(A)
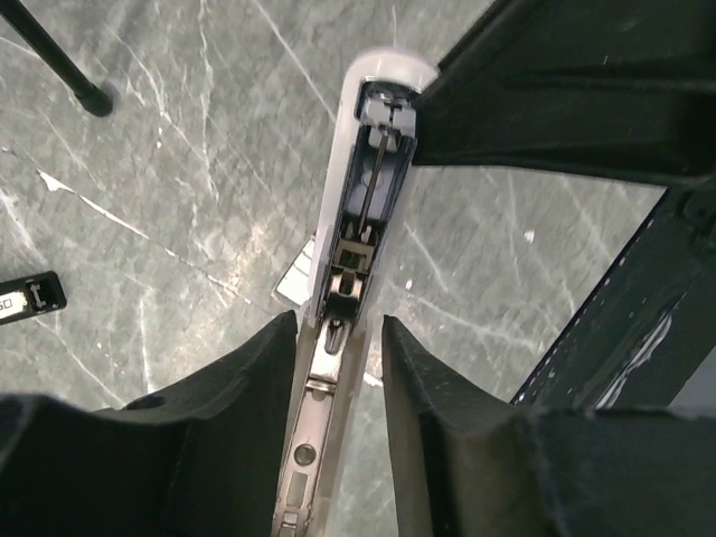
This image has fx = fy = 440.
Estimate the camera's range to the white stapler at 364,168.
Somewhere near 123 mm.
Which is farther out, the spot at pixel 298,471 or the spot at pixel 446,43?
The spot at pixel 446,43 is the farther one.
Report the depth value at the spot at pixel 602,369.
About 375 mm.
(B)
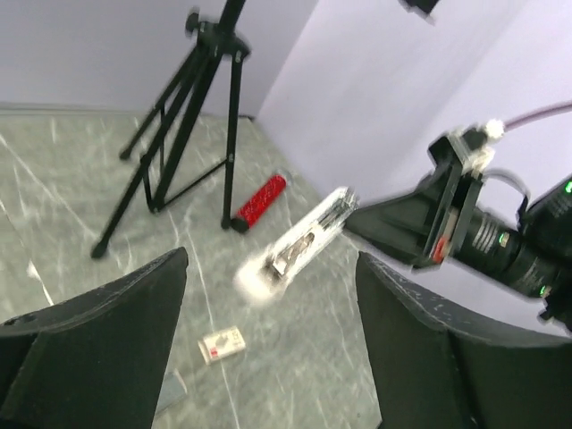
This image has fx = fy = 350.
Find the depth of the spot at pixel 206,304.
About 504 mm.
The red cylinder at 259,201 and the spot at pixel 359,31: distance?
Around 442 mm, point to point.
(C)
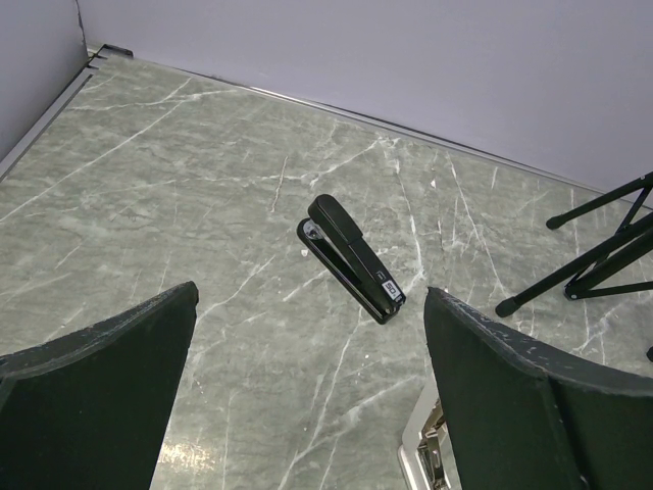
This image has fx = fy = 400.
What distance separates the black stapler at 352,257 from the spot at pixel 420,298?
I get 104 mm.
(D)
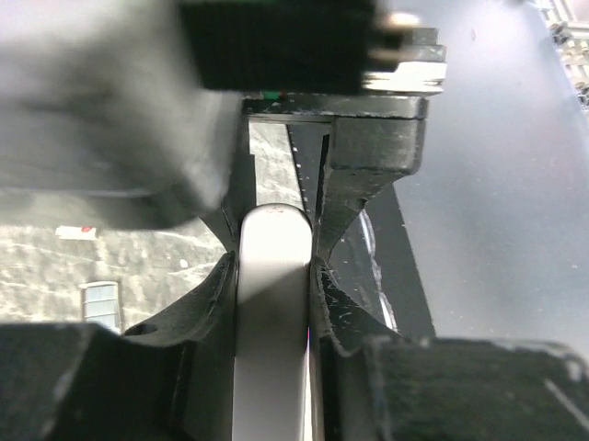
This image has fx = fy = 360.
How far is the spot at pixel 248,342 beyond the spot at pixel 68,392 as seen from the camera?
by 93 mm
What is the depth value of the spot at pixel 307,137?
Its depth is about 431 mm.
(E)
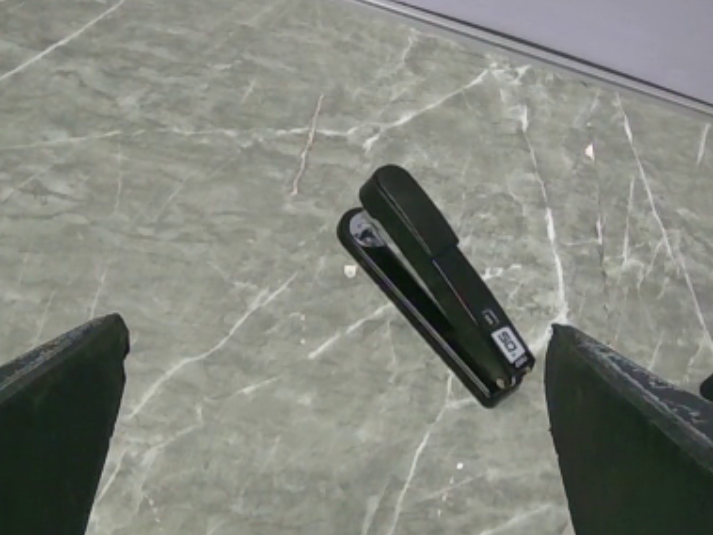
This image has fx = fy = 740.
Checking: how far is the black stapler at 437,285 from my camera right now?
Approximately 427 mm.
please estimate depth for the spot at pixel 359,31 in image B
About 760 mm from the camera.
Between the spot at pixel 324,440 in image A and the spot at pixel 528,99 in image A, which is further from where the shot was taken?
The spot at pixel 324,440 in image A is deeper.
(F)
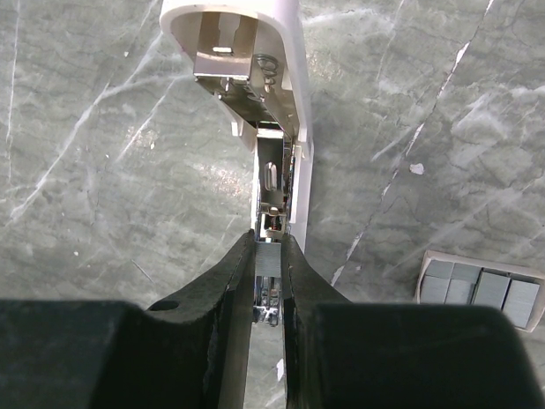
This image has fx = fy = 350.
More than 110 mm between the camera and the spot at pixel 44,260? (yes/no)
yes
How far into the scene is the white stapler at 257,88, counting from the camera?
About 86 mm.
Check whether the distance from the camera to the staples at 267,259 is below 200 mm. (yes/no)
yes
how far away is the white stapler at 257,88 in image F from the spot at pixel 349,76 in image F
Roughly 98 mm.
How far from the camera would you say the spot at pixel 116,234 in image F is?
It's 213 mm away.
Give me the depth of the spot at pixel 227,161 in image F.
Maybe 190 mm.
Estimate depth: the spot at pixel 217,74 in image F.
Depth: 76 mm.
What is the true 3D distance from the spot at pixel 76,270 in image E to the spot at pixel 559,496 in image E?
About 299 mm.
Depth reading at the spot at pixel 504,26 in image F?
Roughly 152 mm from the viewpoint.
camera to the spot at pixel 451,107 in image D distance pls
About 500 mm.
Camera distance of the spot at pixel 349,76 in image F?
It's roughly 169 mm from the lens.
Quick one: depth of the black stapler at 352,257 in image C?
It's about 425 mm away.
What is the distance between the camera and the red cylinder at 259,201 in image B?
I'd estimate 667 mm.
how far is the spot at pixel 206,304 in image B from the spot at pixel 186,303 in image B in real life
It comes to 30 mm.
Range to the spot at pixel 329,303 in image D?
About 95 mm from the camera.
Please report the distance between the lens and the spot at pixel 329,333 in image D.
Roughly 74 mm.
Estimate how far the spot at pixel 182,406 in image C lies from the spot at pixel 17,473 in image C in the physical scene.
approx 290 mm
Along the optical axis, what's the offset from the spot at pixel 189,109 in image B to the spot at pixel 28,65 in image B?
109 mm farther.
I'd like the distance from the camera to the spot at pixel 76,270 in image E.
Roughly 414 mm from the viewpoint.
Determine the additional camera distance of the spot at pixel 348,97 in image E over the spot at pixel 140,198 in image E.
Depth difference is 102 mm.
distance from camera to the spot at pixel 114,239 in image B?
502 mm from the camera.
